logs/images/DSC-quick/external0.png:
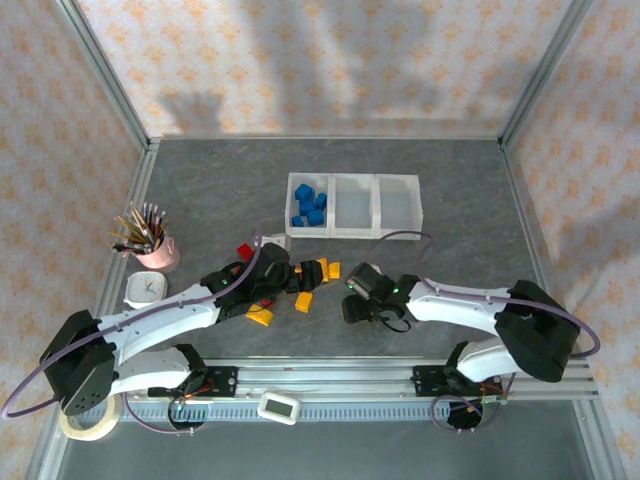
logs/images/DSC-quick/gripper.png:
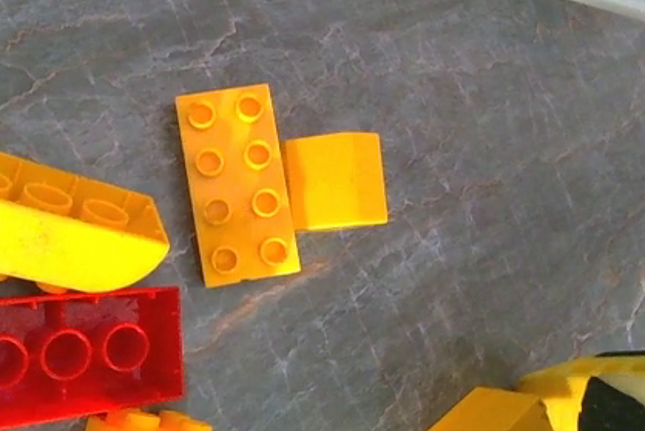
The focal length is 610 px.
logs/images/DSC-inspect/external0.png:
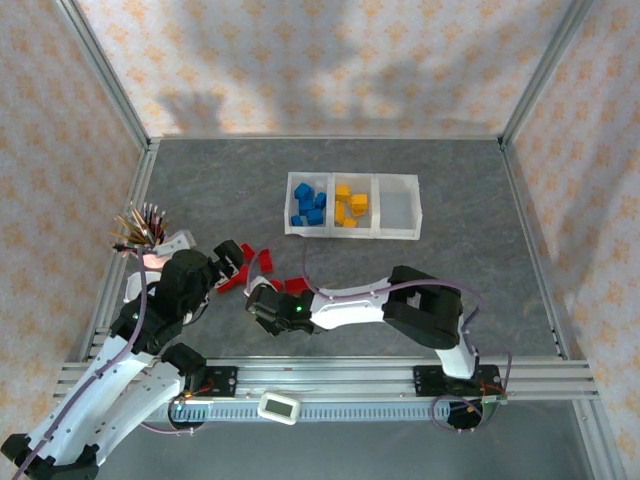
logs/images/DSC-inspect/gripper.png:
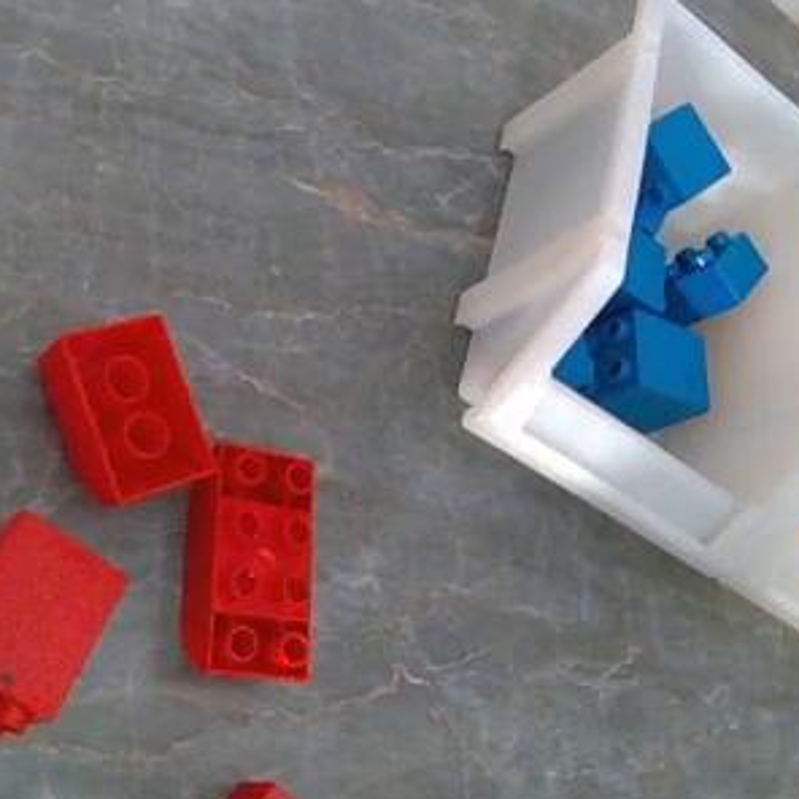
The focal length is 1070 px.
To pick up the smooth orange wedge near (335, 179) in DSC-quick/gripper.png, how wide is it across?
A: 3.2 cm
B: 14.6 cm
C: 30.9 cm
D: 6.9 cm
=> A
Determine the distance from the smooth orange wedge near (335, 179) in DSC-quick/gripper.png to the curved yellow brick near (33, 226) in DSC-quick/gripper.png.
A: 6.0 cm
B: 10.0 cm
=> B
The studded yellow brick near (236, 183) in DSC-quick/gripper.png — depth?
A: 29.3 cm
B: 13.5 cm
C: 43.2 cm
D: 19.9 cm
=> D
